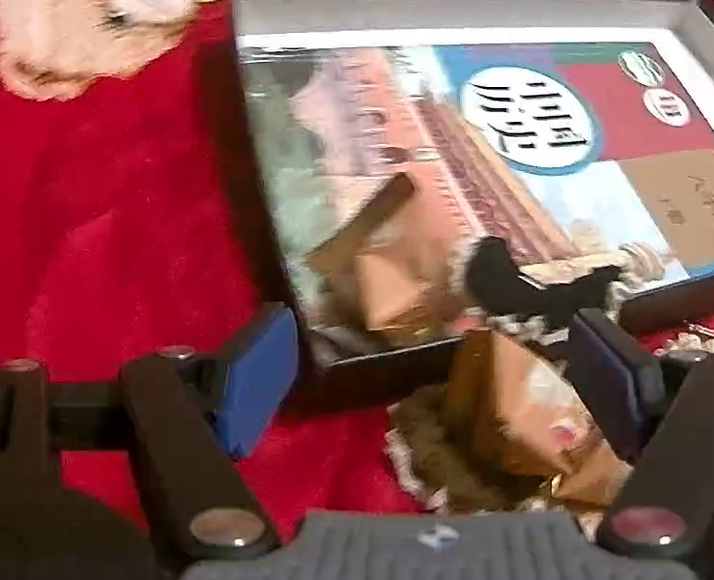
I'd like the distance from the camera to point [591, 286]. 0.25 m
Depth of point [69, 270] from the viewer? 0.26 m
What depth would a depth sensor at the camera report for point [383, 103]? 0.35 m
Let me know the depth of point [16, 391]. 0.09 m
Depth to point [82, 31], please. 0.34 m
